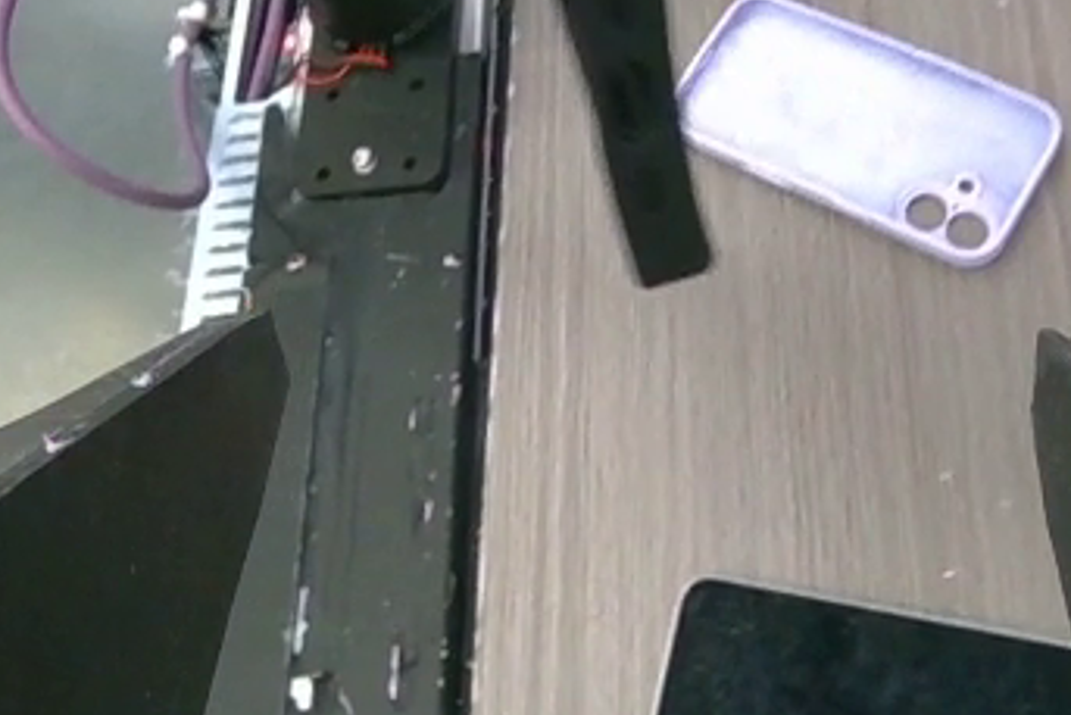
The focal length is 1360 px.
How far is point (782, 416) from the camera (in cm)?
50.9
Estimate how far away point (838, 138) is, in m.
0.555
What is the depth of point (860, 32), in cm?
57.2
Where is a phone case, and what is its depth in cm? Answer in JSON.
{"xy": [819, 104], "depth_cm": 56.3}
